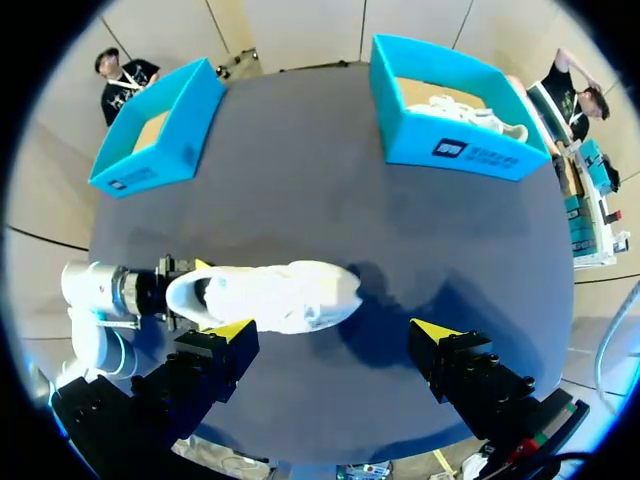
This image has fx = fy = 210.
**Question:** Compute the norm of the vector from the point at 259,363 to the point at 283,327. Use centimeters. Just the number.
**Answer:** 13.9

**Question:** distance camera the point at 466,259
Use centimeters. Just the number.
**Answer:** 33.9

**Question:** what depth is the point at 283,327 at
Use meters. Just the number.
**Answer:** 0.251

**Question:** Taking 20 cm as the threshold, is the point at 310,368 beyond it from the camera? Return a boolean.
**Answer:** true

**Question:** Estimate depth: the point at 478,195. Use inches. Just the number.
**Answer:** 14.2

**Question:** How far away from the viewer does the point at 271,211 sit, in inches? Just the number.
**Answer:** 14.1

